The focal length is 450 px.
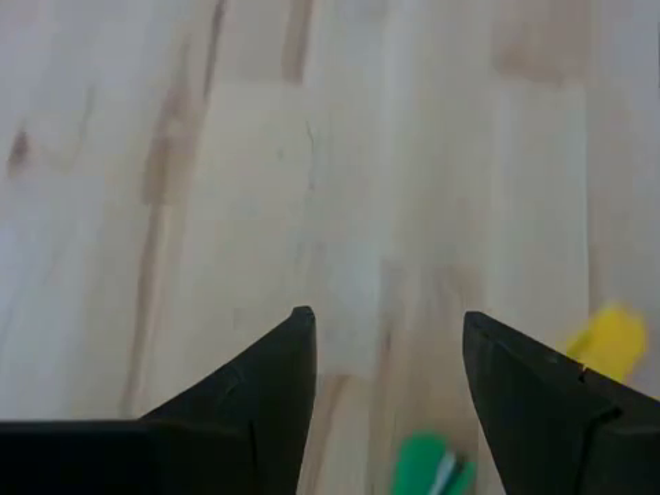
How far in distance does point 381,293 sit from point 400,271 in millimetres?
12

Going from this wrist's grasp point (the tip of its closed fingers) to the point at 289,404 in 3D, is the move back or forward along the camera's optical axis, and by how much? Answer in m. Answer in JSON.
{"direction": "back", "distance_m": 0.030}

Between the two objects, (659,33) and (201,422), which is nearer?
(201,422)

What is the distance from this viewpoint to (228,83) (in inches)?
8.21

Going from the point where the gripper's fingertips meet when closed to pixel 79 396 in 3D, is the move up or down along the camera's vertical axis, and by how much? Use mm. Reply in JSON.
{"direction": "down", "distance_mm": 40}

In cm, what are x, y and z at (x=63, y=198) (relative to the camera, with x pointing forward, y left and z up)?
(20.1, 11.7, 2.2)

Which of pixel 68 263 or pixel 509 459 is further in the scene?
pixel 68 263

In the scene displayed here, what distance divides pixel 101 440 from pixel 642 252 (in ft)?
0.682

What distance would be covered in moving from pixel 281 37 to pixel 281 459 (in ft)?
0.634

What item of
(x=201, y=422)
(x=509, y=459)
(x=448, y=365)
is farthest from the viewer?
(x=448, y=365)

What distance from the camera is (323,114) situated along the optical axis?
0.202 meters

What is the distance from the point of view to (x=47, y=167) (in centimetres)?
20.5

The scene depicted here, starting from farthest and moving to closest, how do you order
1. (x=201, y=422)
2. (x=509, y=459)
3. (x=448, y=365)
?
(x=448, y=365) > (x=509, y=459) > (x=201, y=422)

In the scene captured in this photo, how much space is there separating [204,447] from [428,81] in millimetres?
193

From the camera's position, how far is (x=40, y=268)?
0.195 meters

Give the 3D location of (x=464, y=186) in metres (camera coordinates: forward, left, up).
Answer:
(0.191, -0.058, 0.026)

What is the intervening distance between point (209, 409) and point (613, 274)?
17.8 cm

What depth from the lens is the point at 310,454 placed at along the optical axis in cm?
17.1

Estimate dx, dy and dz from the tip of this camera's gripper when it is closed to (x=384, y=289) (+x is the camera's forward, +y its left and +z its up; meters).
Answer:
(0.075, -0.007, 0.003)

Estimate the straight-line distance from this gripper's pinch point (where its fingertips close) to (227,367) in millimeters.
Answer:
46

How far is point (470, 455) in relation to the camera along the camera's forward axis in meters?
0.167

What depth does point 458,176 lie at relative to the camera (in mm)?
192

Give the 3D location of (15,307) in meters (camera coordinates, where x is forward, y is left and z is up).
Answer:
(0.192, 0.132, -0.025)

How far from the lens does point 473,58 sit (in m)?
0.204

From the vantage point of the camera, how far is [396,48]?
0.680ft

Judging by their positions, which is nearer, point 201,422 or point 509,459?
point 201,422

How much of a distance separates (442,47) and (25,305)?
216mm
